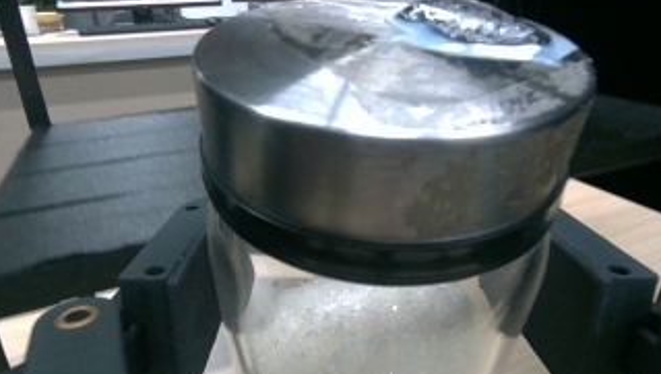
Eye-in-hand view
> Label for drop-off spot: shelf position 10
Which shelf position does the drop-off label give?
The label gives shelf position 10.
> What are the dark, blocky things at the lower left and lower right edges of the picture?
The gripper's jaws
> How far off is the steel lid located at (385, 75) from whoever took this picture?
about 6.2 cm
> How much distance separates the camera from the point at (96, 89)?
about 128.0 cm
> How far would I have to move to get from the point at (441, 69) to the steel lid located at (385, 75) in a straight line?
about 0.8 cm
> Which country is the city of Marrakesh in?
Morocco
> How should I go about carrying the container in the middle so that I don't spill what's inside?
Keep it upright and hold it firmly around its body rather than lifting it by the top.
> How far into the scene is the point at (21, 327), counting from the camera?
about 36.5 cm
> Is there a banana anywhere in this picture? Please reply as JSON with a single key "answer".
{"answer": "no"}
